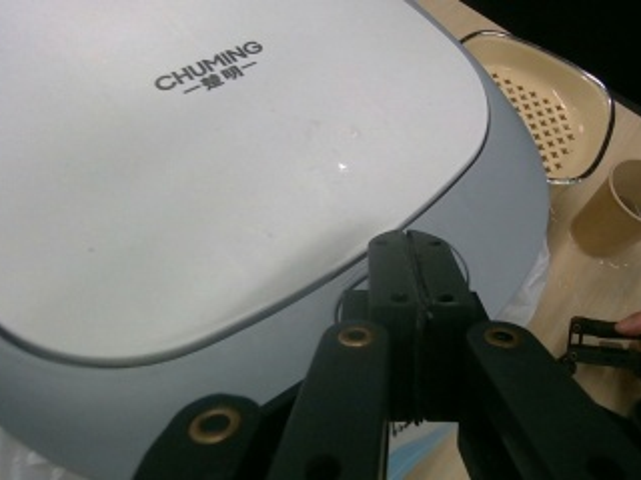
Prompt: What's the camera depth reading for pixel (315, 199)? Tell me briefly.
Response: The camera is 12.9 cm from pixel (315, 199).

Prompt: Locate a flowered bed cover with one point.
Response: There isn't a flowered bed cover in this view.

